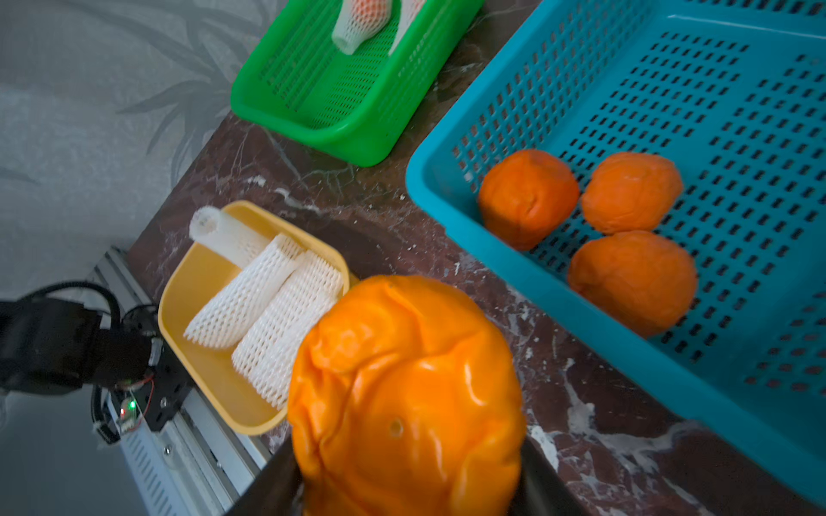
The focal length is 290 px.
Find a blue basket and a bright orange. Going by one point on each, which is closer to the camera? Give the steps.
Blue basket: pixel (695, 81), depth ≈ 25.9 cm
Bright orange: pixel (405, 416), depth ≈ 6.7 cm
Compare the depths: 6.7 < 25.9
Answer: bright orange
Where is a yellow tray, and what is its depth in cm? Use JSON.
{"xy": [204, 273], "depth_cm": 36.8}
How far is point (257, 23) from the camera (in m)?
0.626
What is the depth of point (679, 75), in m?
0.267
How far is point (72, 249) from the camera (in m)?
0.530
